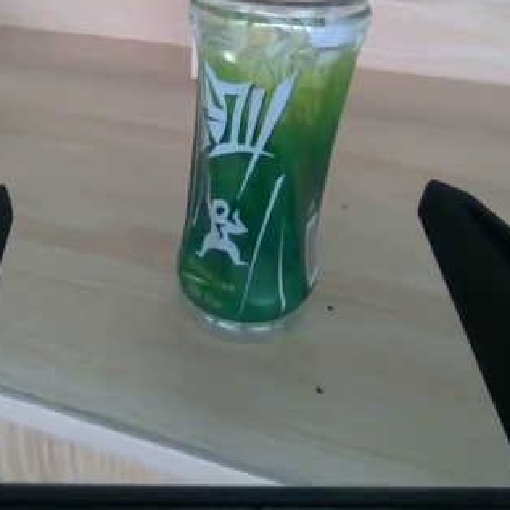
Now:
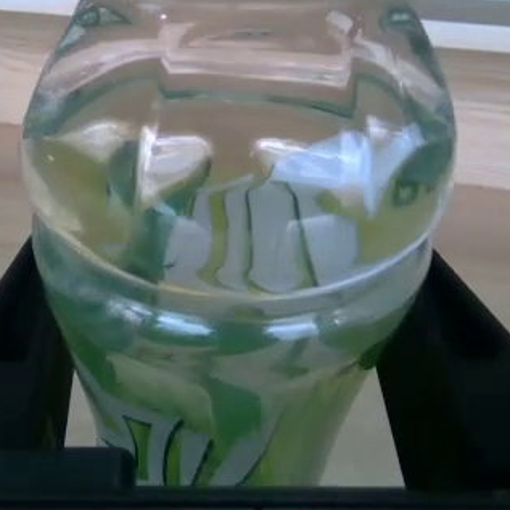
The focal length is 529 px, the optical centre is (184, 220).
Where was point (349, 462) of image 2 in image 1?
[390, 262]
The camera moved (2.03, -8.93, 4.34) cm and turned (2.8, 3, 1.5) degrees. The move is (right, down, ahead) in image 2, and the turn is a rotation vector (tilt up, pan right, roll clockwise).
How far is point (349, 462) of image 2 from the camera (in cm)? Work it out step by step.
Same point in image 1: (390, 262)
Lens distortion: small
Without the rotation = (390, 262) rotated by (-2.8, -3, -1.5) degrees = (361, 282)
Parallax in y = 282 - 462 = -180 px
Pixels from centre = 282 - 220 = 62 px
Depth = (focal length × move down - pixels from centre × move ahead) / parallax = (529 × (-8.93) - 62 × 4.34) / (-180) = (-4723.97 - 269.08) / (-180) = -4993.05 / (-180) = 27.7 cm
